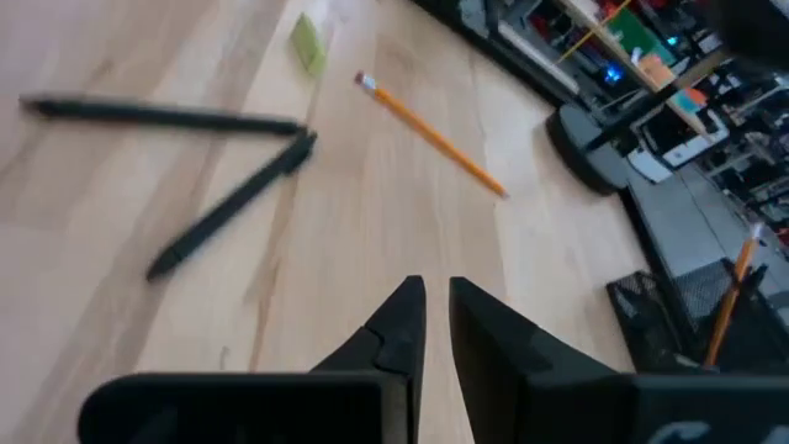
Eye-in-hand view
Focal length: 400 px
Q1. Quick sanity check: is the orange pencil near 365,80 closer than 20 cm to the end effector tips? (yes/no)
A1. No.

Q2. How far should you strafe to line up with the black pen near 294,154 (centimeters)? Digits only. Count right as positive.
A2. -8

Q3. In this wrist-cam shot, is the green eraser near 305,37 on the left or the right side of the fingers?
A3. left

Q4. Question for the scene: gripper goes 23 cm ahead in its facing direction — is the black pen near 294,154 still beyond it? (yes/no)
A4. No.

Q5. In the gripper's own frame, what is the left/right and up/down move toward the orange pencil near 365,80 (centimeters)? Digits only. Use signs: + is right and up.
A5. -4, 5

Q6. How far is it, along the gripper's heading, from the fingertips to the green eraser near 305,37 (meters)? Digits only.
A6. 0.26

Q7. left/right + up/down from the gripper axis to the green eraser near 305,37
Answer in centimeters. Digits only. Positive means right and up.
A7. -8, 8

